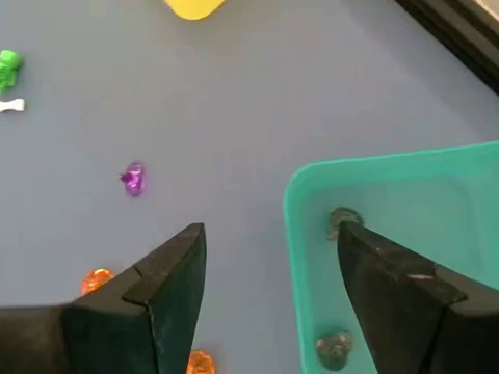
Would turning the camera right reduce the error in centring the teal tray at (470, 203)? yes
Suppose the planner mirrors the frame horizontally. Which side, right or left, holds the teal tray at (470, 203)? left
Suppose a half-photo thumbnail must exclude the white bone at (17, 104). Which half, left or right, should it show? right
